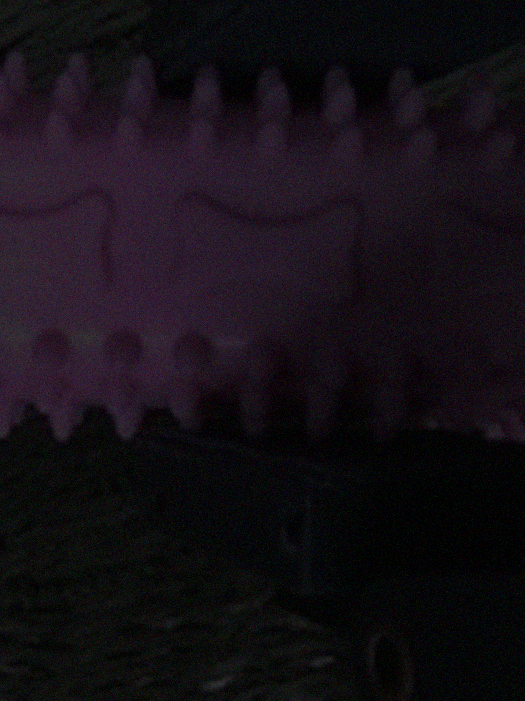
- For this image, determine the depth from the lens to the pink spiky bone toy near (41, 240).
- 7.3 centimeters
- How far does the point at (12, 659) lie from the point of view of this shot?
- 16.0 centimeters
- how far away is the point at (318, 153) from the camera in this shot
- 7.4 centimeters
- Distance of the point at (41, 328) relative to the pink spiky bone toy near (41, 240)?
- 0.6 centimeters
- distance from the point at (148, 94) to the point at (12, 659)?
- 11.1 centimeters
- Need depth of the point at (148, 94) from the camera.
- 7.5 centimeters
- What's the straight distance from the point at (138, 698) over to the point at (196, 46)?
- 8.7 centimeters
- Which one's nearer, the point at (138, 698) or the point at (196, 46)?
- the point at (196, 46)
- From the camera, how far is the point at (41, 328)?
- 7.4 centimeters
